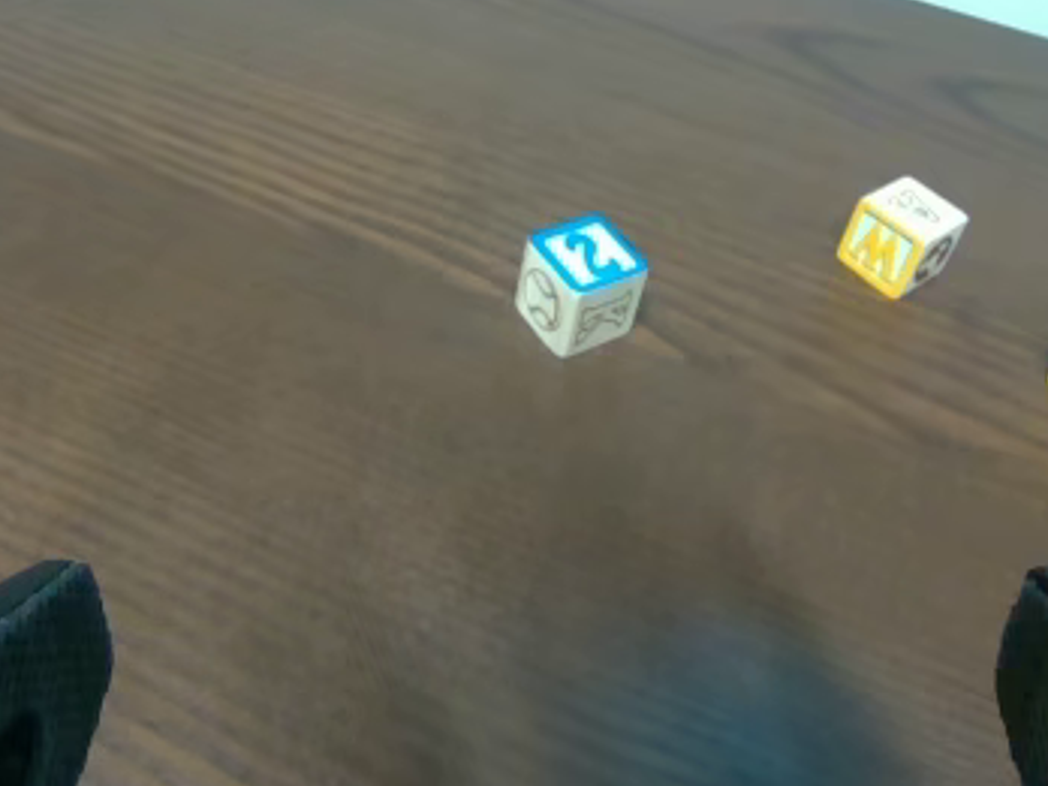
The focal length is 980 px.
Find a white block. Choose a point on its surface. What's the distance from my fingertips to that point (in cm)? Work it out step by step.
Where the fingertips would meet: at (538, 619), depth ≈ 9.5 cm
White block: at (904, 227), depth ≈ 35.2 cm
Forward = object depth − fingertip depth = 35.2 − 9.5 = 25.7 cm
Right of the fingertips ≈ 12.9 cm
Down from the fingertips ≈ -5.0 cm
Total distance = √(forward² + right² + down²) = √(25.7² + 12.9² + (-5.0)²) = 29.2 cm
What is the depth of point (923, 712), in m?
0.248
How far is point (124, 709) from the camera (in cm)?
21.8
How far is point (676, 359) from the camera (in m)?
0.326
